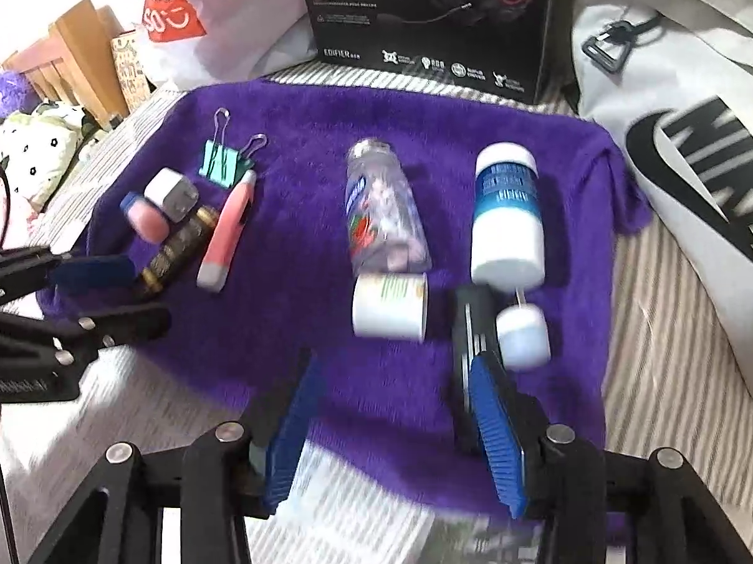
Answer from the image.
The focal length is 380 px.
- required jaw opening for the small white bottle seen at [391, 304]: 1.3 inches
